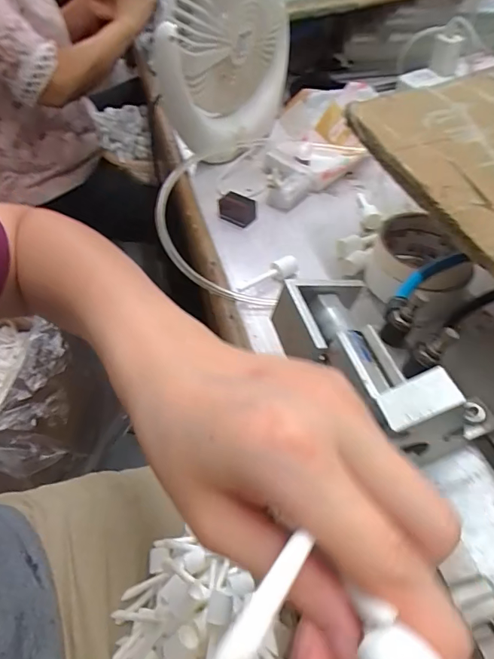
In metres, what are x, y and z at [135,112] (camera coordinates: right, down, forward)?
(-0.255, -0.498, 0.991)

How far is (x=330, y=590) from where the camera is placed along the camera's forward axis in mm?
124

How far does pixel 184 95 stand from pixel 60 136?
474 millimetres

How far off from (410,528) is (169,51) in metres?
0.496

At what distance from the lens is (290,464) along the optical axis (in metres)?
0.115

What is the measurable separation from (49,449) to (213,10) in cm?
65.7

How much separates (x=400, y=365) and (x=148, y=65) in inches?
29.94

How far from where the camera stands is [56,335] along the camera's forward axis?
2.377ft

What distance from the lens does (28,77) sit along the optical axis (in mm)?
649

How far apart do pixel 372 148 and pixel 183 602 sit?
37.0cm

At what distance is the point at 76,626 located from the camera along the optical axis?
36.2 cm

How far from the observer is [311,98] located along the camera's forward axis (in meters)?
0.525

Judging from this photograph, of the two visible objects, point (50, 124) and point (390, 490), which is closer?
point (390, 490)

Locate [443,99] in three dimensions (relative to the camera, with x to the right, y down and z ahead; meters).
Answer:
(0.150, -0.176, 0.329)

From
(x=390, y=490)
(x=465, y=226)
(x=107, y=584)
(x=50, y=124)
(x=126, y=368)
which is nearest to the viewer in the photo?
(x=390, y=490)

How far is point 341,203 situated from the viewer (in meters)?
0.497

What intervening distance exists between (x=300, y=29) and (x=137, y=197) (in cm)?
48.9

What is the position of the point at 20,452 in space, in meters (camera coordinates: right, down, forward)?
(-0.344, 0.187, 0.655)

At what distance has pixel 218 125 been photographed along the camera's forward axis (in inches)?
21.22

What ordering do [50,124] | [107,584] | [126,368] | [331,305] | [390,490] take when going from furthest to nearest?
[50,124]
[107,584]
[331,305]
[126,368]
[390,490]

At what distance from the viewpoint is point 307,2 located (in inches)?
22.53

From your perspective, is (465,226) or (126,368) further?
(465,226)
